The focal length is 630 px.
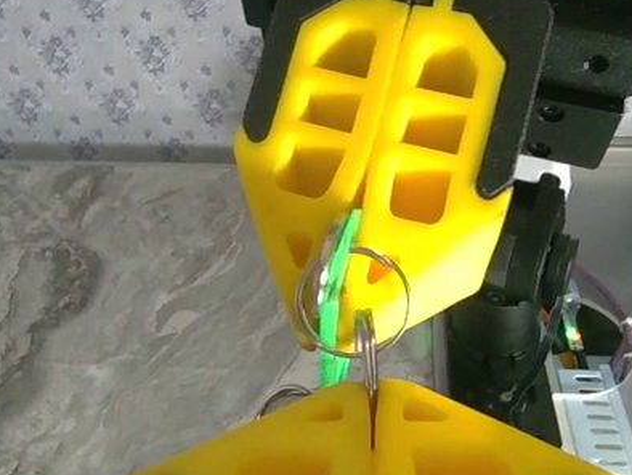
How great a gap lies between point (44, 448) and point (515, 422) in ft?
1.017

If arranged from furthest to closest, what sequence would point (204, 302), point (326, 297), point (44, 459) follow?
1. point (204, 302)
2. point (44, 459)
3. point (326, 297)

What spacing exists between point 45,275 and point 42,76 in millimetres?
299

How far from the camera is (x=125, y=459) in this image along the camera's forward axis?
1.401 feet

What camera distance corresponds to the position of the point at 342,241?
0.329 ft

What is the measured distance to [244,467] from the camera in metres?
0.073

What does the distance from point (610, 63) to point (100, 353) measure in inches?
17.62

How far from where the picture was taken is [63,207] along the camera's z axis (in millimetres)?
656

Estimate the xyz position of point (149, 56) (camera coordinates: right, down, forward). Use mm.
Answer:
(-190, -208, 721)

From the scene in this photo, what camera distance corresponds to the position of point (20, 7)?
70.2cm

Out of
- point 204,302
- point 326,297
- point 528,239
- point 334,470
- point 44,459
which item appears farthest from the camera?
point 204,302

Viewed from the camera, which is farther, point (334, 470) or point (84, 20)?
point (84, 20)

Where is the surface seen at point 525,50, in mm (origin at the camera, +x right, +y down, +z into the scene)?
(37, -33, 107)

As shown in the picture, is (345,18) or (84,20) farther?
(84,20)

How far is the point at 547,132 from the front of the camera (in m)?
0.157

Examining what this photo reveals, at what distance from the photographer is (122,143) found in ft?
2.620

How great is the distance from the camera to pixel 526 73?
0.107 metres

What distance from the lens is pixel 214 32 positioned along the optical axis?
27.25 inches

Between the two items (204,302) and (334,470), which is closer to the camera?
(334,470)

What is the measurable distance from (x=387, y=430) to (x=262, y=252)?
50.8 cm

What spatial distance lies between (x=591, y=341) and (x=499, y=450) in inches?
17.89

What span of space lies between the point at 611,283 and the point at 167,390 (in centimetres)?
36.6

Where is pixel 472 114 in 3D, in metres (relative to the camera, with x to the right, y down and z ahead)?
(0.027, -0.021, 0.107)
